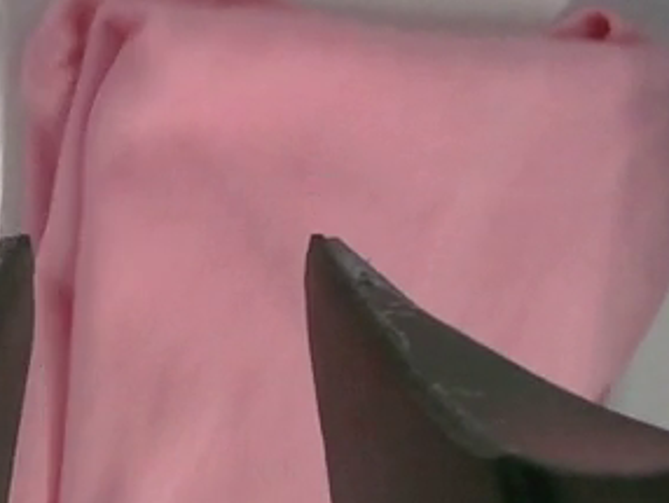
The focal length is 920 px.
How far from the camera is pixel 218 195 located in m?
0.20

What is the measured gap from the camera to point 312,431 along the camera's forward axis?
25.7cm

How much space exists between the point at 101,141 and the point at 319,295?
6.5 cm

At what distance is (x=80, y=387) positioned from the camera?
0.20m

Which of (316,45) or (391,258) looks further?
(391,258)

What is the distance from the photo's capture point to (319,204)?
0.728ft

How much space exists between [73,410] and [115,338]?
0.060ft

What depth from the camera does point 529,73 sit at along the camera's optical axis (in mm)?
256

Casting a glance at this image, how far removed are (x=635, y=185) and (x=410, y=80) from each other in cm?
11.1

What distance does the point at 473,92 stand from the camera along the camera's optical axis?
0.799ft

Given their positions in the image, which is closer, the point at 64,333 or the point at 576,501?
the point at 576,501

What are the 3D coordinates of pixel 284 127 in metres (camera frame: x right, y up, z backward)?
(-0.012, 0.028, -0.205)

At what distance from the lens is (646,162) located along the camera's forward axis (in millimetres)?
304

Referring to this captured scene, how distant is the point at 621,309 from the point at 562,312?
0.03 meters

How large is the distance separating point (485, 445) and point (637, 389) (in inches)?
13.68

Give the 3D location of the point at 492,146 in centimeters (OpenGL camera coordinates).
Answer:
(4.2, 2.9, -25.6)

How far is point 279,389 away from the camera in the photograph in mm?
240

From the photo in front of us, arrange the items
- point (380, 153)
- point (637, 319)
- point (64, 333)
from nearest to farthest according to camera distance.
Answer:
point (64, 333) → point (380, 153) → point (637, 319)

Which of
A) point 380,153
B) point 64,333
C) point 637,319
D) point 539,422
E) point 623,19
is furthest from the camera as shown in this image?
point 637,319

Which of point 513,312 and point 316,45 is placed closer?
point 316,45

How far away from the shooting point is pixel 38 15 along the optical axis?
0.522ft

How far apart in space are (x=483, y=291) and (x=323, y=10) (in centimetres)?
10.5

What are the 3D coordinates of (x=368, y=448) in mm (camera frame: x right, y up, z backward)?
(3, -21, -105)
